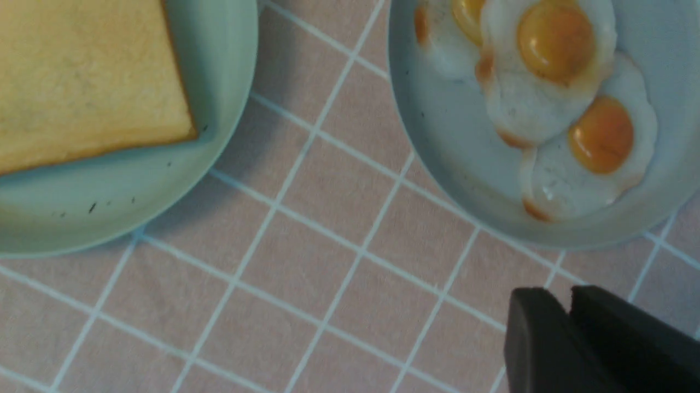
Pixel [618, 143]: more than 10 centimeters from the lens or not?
yes
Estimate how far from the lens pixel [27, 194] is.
22.8 centimeters
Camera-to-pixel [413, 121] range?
25.2 centimeters
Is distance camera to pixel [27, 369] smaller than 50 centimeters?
yes
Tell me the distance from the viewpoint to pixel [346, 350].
25.6 centimeters
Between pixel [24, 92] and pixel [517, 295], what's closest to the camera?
pixel [517, 295]
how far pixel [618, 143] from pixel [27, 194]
29.4 centimeters
